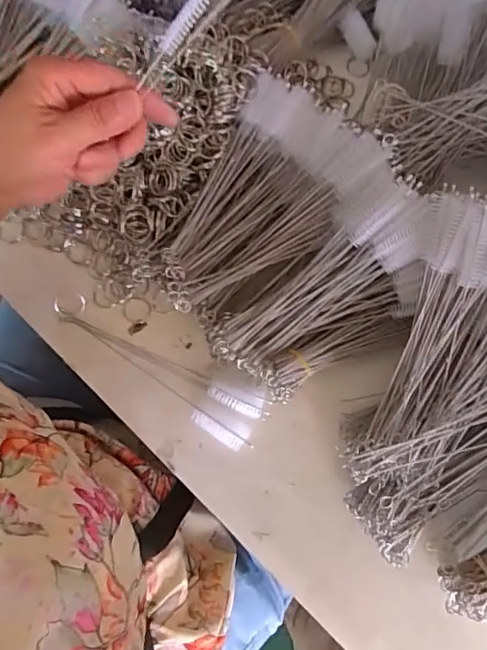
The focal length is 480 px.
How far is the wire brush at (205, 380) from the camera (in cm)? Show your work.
Edges: (54, 302), (269, 407)
Physical span across the line of sight: about 21.2 cm
Apparent span = sqrt((269 - 54)^2 + (407 - 302)^2) = 239 px
Depth = focal length * physical span / apparent span = 480 * 21.2 / 239 = 42.6 cm
